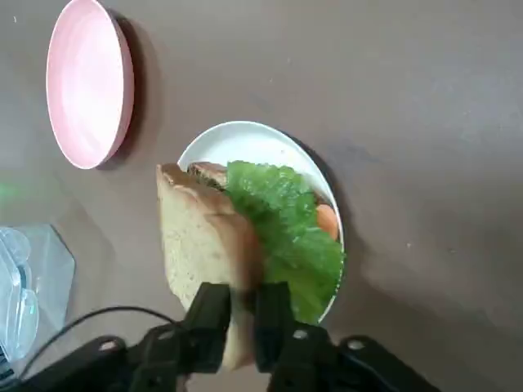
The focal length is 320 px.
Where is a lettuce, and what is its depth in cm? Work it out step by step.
Location: (273, 195)
Edges: (260, 165), (324, 310)
Size in the image = sqrt((324 - 260)^2 + (310 - 165)^2) = 158 px
Actual size: about 10.6 cm
Distance = focal length * actual size / size in the image = 320 * 10.6 / 158 = 21.5 cm
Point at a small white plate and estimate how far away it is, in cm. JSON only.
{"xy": [251, 142], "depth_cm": 25.9}
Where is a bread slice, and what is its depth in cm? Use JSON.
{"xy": [231, 255], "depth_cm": 14.3}
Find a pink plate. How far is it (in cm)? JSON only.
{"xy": [90, 81], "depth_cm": 41.0}
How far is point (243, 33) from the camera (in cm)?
26.2
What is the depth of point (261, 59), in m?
0.25
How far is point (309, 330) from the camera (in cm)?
10.5
